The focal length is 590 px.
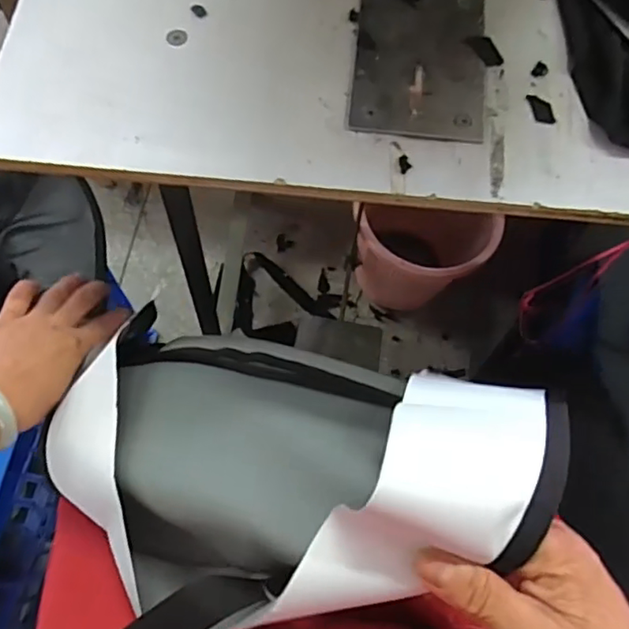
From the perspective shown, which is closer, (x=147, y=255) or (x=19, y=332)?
(x=19, y=332)

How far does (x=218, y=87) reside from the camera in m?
0.422

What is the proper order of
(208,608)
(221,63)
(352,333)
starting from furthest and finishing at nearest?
1. (352,333)
2. (221,63)
3. (208,608)

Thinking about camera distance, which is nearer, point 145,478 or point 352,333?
point 145,478

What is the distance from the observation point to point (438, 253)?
3.601ft

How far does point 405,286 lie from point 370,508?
30.61 inches

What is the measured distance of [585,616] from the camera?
0.258 meters

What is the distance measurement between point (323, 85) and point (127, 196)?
84.2 cm

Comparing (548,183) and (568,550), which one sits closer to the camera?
(568,550)

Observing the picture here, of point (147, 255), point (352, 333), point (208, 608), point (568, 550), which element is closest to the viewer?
point (568, 550)

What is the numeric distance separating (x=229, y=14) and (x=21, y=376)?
1.014 feet

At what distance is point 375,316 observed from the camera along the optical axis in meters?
1.088

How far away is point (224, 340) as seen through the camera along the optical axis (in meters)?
0.484

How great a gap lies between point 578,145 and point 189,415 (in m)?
0.326

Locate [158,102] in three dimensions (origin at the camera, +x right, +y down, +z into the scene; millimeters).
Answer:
(-110, -149, 414)

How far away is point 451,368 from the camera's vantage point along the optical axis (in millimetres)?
1070

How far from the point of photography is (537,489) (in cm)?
27.8

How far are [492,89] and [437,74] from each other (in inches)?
1.60

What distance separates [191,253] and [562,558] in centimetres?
51.0

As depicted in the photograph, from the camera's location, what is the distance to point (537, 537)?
271 millimetres

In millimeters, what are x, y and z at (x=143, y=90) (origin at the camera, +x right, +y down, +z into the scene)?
(-122, -159, 416)

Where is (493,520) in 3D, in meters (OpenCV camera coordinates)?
(0.080, 0.093, 0.268)

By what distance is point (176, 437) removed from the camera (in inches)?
15.73
